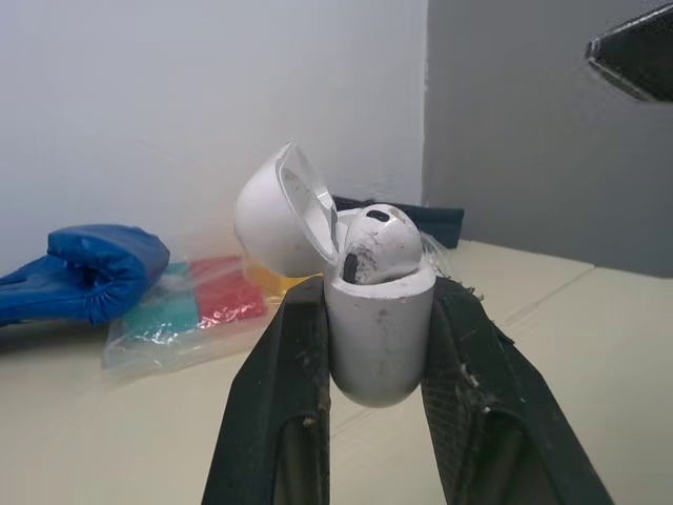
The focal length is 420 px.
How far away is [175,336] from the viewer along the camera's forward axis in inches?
14.22

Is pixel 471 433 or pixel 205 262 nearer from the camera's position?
pixel 471 433

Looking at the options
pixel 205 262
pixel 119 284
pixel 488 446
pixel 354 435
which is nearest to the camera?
pixel 488 446

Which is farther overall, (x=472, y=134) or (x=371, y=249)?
(x=472, y=134)

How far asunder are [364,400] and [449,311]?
0.024 meters

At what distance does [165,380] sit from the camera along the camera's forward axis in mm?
343

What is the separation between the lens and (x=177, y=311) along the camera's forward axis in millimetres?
391

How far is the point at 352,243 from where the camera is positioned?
0.075m

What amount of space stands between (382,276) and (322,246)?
12mm

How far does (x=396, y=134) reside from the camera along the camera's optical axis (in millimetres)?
852

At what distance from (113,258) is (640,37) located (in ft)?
1.257

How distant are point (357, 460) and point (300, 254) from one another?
0.698 feet

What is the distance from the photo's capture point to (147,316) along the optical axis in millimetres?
382

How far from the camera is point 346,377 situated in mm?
78

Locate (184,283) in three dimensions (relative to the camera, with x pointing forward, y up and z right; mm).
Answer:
(464, -34, -170)

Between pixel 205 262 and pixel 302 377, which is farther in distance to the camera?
pixel 205 262

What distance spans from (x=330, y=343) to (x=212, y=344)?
32.2cm

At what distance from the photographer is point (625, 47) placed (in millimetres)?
108

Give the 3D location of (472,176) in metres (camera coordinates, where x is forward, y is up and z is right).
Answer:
(0.832, 0.154, 0.274)

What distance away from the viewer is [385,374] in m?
0.075

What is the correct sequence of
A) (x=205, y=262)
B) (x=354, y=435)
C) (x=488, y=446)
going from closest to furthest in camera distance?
(x=488, y=446) < (x=354, y=435) < (x=205, y=262)

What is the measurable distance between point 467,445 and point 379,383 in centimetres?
1.9

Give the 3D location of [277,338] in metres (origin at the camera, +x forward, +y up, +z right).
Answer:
(0.069, -0.014, -0.010)
